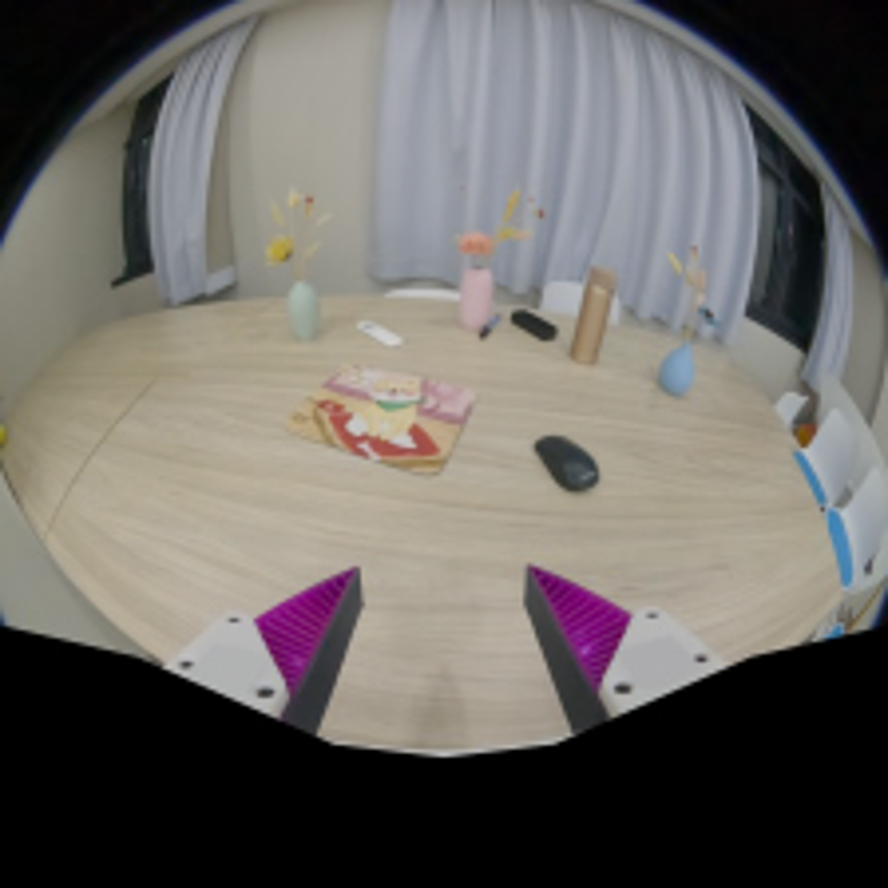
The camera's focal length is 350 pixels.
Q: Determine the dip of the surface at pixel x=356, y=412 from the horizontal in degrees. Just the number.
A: 0
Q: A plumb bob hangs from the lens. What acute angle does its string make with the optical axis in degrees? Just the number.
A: 47
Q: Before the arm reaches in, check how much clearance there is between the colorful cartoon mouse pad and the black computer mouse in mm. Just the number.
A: 109
